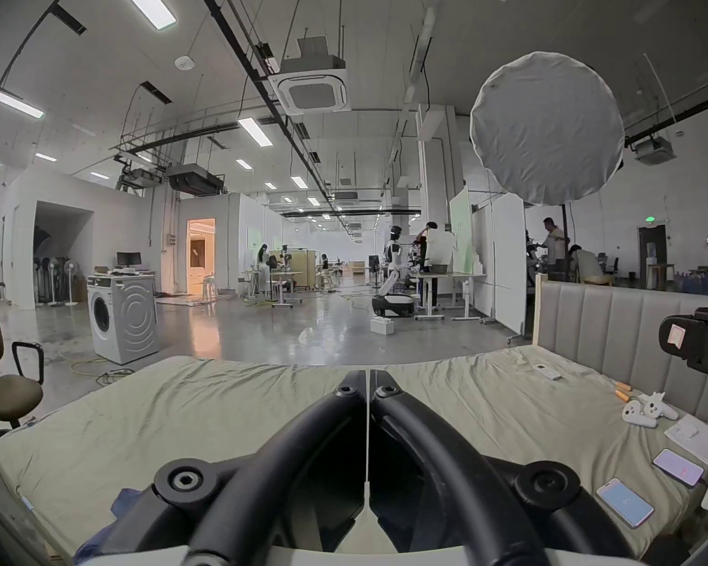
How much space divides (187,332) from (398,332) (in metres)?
3.061

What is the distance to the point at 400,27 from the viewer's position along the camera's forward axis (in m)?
3.130

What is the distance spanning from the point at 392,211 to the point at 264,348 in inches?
233.60

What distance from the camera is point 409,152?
22.802ft

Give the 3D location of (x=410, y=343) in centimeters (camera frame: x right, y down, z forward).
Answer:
(65.3, 71.8, 298.4)

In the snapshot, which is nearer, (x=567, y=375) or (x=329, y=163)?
(x=567, y=375)

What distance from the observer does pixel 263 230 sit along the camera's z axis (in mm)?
7744

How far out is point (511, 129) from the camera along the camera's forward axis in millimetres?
992

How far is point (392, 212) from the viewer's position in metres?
7.586

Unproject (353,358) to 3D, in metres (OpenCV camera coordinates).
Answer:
(-0.011, 0.762, 2.588)

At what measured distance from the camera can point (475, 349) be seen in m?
2.552

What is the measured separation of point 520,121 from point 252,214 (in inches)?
300.37

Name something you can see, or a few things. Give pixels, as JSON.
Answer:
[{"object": "blue short-sleeved shirt", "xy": [126, 504]}, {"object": "grey headboard", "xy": [619, 324]}]

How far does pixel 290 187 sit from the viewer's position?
785.6 centimetres

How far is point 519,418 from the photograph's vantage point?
24.51 inches

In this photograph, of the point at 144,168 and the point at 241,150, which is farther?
the point at 241,150

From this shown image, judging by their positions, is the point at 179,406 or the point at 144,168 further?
the point at 144,168

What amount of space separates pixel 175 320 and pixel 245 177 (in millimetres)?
5378
